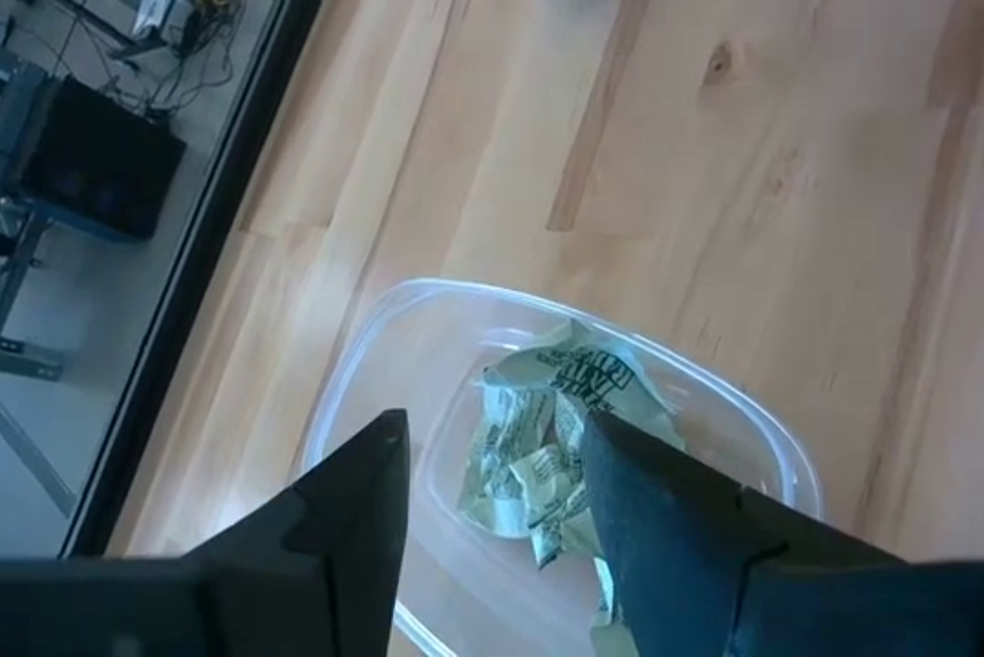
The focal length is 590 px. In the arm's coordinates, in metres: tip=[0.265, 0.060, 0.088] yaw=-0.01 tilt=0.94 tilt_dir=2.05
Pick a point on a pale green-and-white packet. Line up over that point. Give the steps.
Pale green-and-white packet: at (542, 482)
Going straight down, the gripper lands at: (639, 504)
Offset right in the picture ≈ -0.025 m
Offset up in the picture ≈ 0.008 m
Picture right, in the arm's axes = (cos(yaw), sin(yaw)) = (cos(-0.01), sin(-0.01)) = (1.000, -0.010)
Picture up, in the arm's axes = (-sin(yaw), cos(yaw)) = (0.010, 1.000)
Move = offset right × picture right + offset up × picture up = -0.025 × (1.000, -0.010) + 0.008 × (0.010, 1.000) = (-0.025, 0.008) m
New position = tip + move = (0.265, 0.060) + (-0.025, 0.008) = (0.240, 0.068) m
Length of the move = √((-0.025)² + 0.008²) = 0.026 m
Lined up to begin with (within 0.02 m)? 0.026 ≥ 0.02, so no
